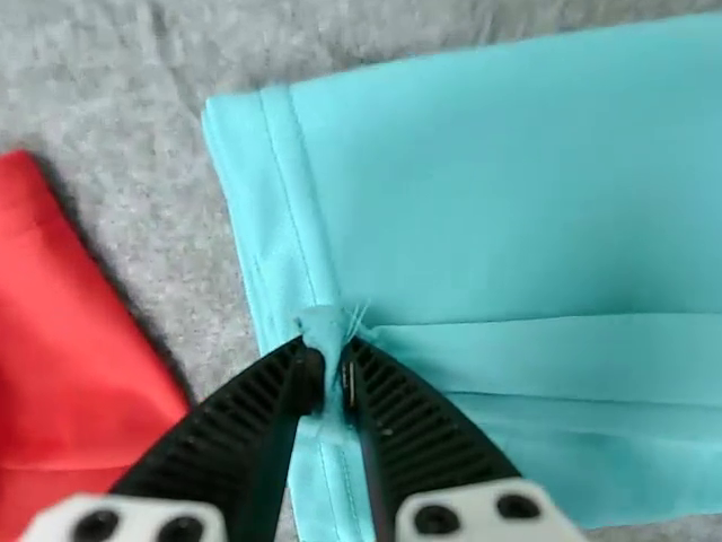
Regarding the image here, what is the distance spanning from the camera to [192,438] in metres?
0.091

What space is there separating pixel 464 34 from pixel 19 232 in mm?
119

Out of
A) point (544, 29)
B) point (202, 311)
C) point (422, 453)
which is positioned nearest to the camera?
point (422, 453)

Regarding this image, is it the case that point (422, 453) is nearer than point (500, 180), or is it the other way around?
point (422, 453)

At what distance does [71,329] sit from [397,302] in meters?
0.090

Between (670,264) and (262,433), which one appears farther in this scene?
(670,264)

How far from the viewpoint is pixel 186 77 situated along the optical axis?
0.127m

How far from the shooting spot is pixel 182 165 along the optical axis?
13.4 cm

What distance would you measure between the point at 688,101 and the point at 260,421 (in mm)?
121

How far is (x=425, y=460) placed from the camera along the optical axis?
8.6cm

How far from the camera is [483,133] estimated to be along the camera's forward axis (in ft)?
0.411

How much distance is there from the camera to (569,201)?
128 mm

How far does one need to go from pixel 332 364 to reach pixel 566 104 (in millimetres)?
83

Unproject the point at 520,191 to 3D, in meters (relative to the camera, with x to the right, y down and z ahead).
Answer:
(0.043, -0.018, 0.128)

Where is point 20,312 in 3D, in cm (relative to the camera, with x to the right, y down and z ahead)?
(-8.9, 1.3, 14.0)

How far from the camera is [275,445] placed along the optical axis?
9.5cm

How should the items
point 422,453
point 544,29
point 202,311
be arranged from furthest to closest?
point 202,311
point 544,29
point 422,453

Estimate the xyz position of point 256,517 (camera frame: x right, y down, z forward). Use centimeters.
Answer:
(-1.4, 4.0, 8.1)

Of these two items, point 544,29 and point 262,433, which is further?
point 544,29

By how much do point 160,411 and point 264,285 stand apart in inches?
2.08

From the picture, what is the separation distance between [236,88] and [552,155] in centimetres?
7.9

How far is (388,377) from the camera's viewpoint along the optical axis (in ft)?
0.362

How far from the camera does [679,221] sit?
0.420ft
